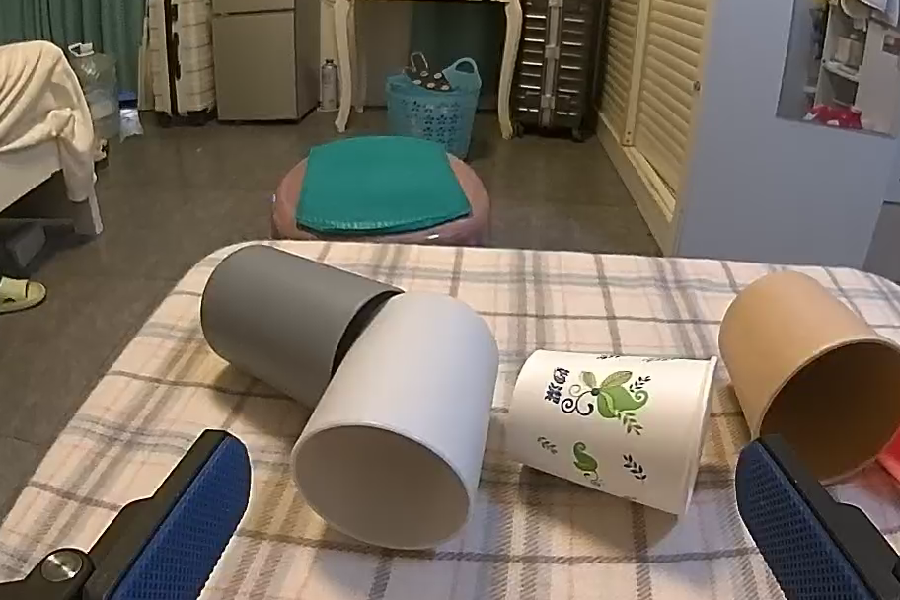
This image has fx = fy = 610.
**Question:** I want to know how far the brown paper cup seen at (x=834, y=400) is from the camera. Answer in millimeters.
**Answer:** The estimated depth of the brown paper cup seen at (x=834, y=400) from the camera is 288 millimeters.

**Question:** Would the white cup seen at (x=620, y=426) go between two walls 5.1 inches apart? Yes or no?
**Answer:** Yes.

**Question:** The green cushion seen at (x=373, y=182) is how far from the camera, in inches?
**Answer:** In this image, the depth of the green cushion seen at (x=373, y=182) is roughly 27 inches.

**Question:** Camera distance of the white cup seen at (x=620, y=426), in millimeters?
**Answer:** The white cup seen at (x=620, y=426) has a depth from the camera of 226 millimeters.

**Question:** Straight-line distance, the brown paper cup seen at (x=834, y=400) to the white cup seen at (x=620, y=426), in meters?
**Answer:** The 3D distance between the brown paper cup seen at (x=834, y=400) and the white cup seen at (x=620, y=426) comes to 0.15 meters.

